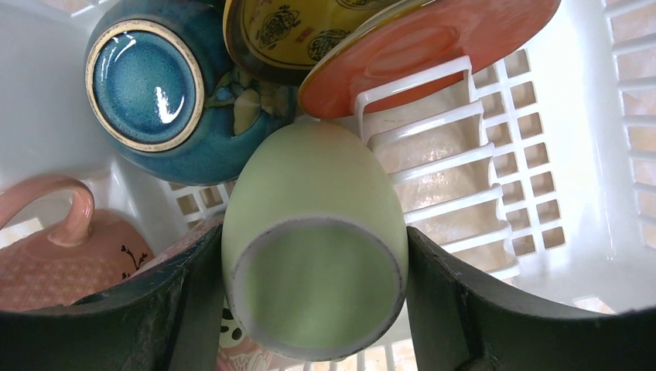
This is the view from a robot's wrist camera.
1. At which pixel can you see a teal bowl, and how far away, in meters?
(x=154, y=85), 0.160 m
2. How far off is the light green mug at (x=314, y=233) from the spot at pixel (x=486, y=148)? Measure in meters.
0.121
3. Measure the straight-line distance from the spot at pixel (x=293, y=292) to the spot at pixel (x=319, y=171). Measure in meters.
0.040
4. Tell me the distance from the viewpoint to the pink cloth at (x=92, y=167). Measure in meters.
Not visible
